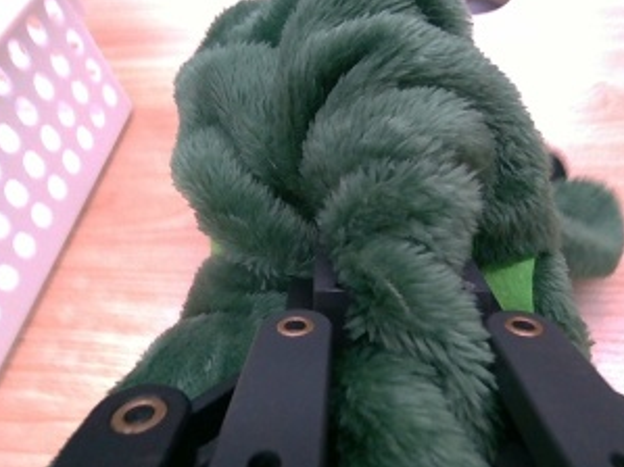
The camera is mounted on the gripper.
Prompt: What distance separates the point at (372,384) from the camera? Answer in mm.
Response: 69

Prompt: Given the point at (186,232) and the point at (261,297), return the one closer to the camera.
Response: point at (261,297)

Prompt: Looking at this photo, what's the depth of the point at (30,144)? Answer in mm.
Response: 192

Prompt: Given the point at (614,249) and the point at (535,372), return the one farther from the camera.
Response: point at (614,249)

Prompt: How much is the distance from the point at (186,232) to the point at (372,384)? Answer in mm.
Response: 158

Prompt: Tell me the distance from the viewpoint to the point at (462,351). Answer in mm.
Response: 69

